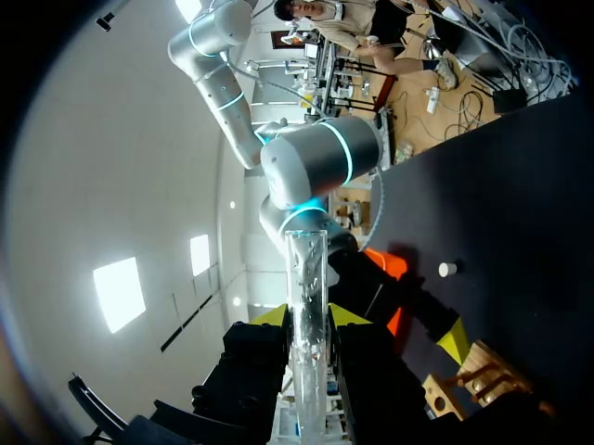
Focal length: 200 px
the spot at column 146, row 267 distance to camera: 158 cm.
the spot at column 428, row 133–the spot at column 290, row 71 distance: 452 cm.
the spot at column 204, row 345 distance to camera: 267 cm.
